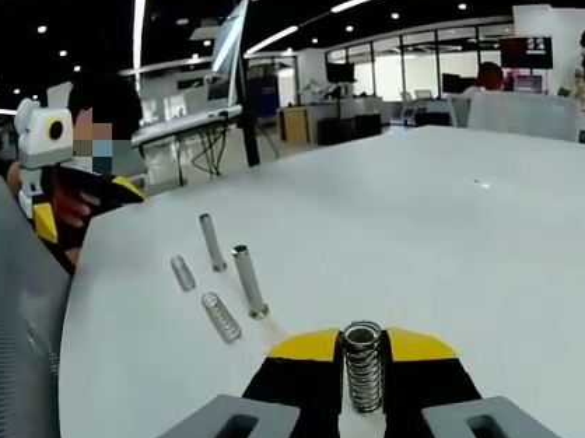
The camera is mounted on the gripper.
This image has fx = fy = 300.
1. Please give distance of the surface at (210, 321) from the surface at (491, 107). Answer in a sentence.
The distance is about 1.16 m.
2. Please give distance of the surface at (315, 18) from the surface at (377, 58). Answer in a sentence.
The distance is about 1.48 m.
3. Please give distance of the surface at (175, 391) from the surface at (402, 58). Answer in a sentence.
The distance is about 6.23 m.
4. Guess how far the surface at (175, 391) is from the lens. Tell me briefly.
Looks like 0.16 m.
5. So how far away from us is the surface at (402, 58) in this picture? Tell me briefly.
Roughly 4.98 m.
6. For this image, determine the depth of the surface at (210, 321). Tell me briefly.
Depth: 0.22 m.
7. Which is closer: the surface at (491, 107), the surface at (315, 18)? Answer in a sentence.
It looks like the surface at (491, 107) is nearer.
